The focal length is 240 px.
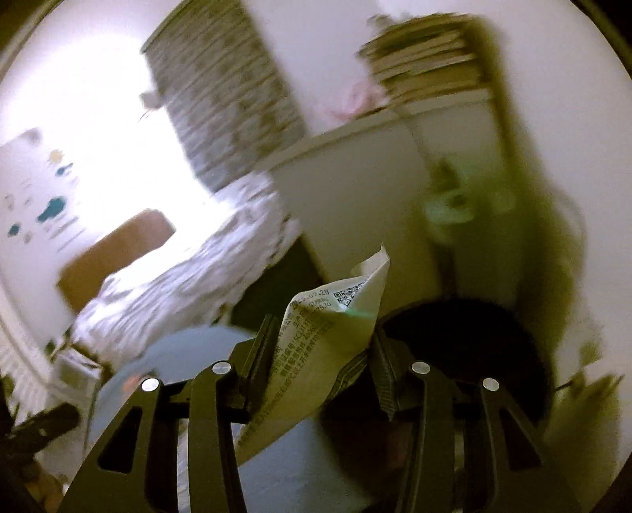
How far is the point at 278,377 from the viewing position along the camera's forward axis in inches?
3.77

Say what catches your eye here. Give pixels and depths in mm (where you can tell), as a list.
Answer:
- crumpled cream snack wrapper (316, 339): 101 mm
- trash bin (474, 347)

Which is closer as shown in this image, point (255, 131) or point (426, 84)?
point (426, 84)

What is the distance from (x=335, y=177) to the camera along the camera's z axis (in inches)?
21.55

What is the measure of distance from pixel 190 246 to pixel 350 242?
5.547ft

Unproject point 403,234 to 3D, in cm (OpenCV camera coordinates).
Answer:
(20.8, -7.3, 57.8)

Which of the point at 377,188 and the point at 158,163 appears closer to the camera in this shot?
the point at 377,188

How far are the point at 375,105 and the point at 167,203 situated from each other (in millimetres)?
2623

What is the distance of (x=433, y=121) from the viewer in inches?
15.98

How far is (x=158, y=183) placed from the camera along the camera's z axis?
7.327ft

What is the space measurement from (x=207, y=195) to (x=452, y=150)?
225.5 cm

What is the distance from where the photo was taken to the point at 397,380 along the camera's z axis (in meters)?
0.078

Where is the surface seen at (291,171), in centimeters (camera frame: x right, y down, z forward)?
(-6.7, -22.6, 56.8)

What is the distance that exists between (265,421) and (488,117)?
606mm

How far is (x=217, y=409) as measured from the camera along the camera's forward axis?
0.209 ft

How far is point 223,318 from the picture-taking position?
711mm

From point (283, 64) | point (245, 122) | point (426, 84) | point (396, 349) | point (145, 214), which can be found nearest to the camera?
point (396, 349)

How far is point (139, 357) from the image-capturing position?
396mm
